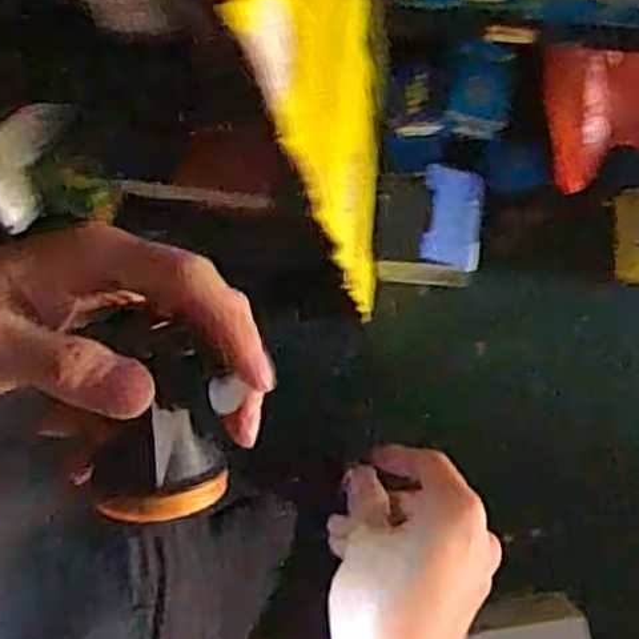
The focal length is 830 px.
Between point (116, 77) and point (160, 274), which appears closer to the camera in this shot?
point (160, 274)

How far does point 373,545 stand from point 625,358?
1.501 meters

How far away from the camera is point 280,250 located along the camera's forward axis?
0.991m

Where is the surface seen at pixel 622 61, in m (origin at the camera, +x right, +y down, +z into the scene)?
(0.441, -0.374, 1.143)

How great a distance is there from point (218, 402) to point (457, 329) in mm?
1688

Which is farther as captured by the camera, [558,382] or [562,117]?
[558,382]

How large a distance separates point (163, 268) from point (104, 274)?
2.3cm

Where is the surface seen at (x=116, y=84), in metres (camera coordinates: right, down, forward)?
(-0.165, -0.193, 0.677)

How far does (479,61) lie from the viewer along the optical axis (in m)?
1.142

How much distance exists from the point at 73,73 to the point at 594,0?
1.778 ft

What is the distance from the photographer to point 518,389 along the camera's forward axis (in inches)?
74.80

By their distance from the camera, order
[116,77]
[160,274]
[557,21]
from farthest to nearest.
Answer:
[557,21] → [116,77] → [160,274]

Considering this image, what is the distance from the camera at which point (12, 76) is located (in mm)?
657

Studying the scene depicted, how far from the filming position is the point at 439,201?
1422 millimetres

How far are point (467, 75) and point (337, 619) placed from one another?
2.942 ft

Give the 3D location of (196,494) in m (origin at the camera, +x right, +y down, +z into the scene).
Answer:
(-0.046, 0.065, 0.334)

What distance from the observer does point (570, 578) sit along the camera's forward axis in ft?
5.796

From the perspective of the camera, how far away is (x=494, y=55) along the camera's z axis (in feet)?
3.711

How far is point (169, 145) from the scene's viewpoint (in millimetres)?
724

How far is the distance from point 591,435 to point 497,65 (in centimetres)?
97.9

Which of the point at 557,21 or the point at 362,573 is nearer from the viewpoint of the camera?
the point at 362,573

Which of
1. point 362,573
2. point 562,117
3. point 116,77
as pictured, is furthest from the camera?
point 562,117

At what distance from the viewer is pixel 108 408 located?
1.014 feet
